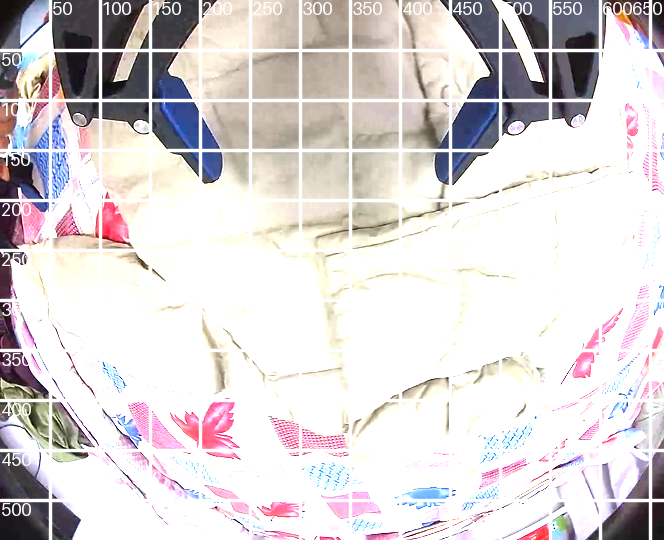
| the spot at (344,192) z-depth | 16.0 cm |
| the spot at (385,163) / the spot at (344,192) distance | 3.2 cm |
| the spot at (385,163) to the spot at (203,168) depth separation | 6.0 cm |
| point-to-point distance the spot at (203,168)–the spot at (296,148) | 7.2 cm |
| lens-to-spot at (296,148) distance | 14.9 cm |
